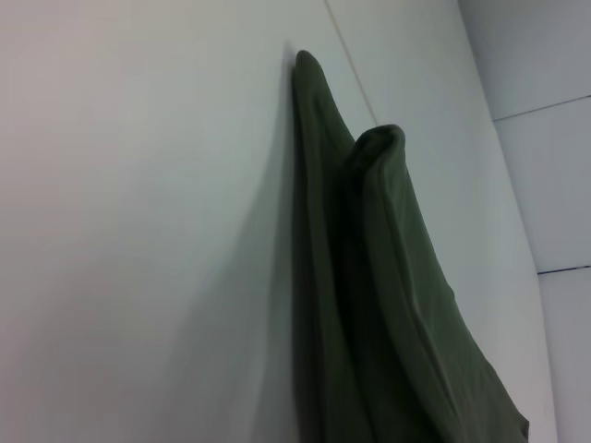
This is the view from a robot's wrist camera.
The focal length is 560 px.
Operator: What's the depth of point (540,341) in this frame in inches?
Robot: 39 inches
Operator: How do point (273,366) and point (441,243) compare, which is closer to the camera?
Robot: Point (273,366)
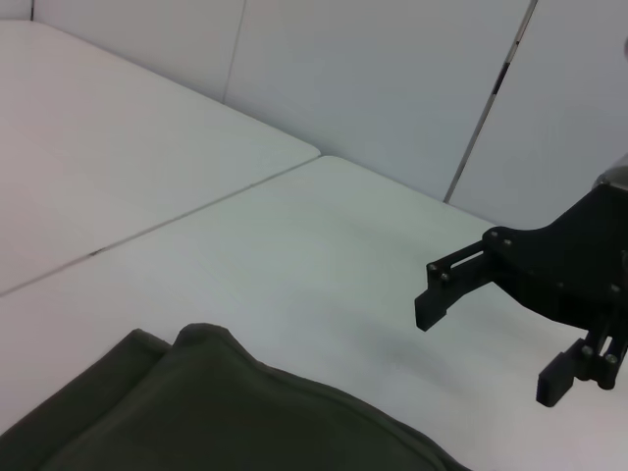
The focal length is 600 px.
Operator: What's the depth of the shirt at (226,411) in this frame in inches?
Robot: 15 inches
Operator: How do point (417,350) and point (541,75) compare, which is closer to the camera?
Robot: Point (417,350)
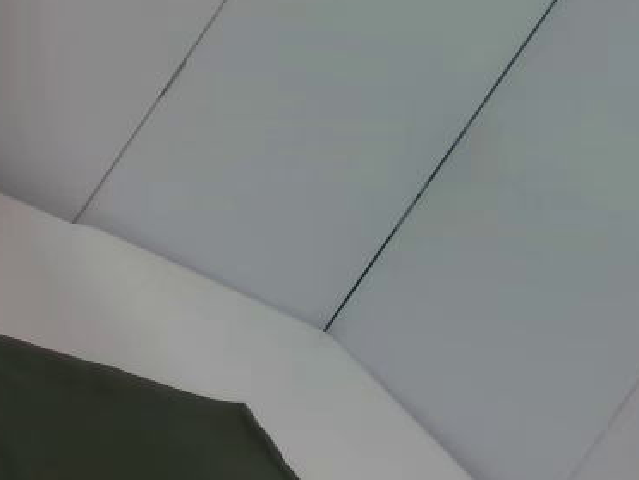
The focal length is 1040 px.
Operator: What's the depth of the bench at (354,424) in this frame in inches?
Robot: 41 inches
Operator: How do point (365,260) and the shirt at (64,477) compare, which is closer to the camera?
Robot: The shirt at (64,477)
